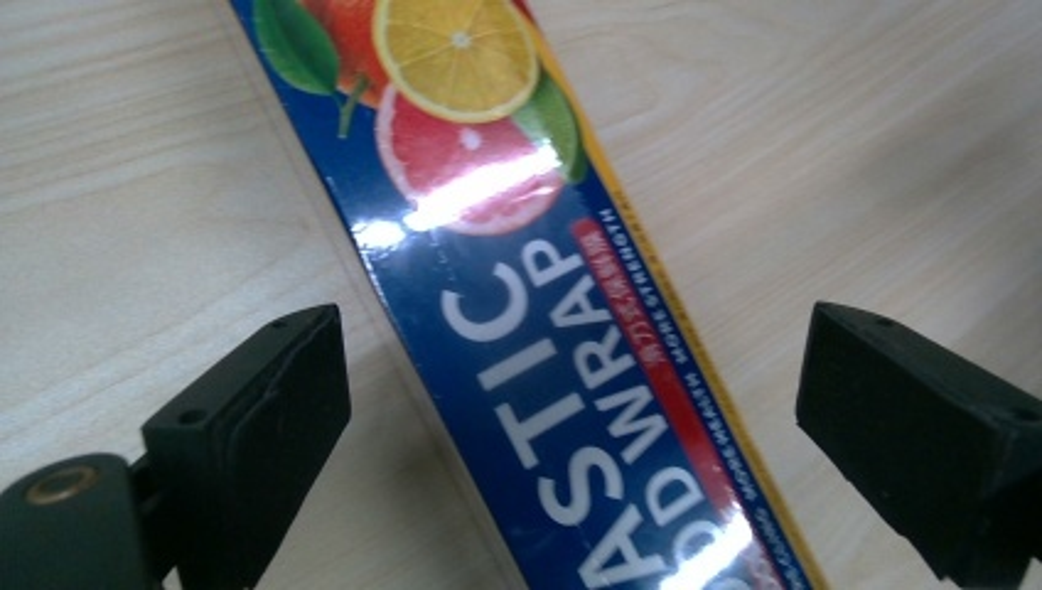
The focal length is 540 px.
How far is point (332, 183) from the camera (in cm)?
8.6
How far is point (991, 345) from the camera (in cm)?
19.7
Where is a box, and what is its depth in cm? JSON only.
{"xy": [554, 333], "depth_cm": 9.1}
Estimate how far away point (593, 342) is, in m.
0.092
